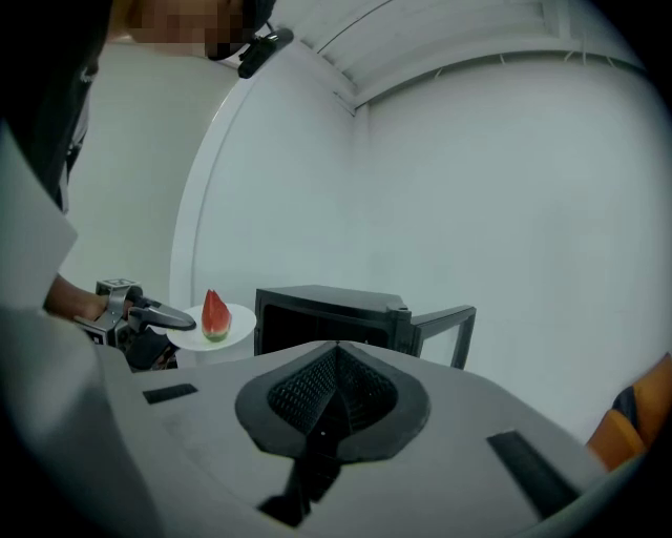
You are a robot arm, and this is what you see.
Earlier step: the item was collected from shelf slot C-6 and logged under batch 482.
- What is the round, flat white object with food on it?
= A plate
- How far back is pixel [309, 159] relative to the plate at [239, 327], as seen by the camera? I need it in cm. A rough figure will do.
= 68
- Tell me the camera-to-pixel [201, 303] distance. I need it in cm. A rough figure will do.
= 57
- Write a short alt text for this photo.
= A fisheye gripper view of a white room where a person holds a gripper device near a plate of red fruit, beside a black box-like object.
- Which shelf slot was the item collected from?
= Slot C-6
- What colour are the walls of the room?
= The walls are white.
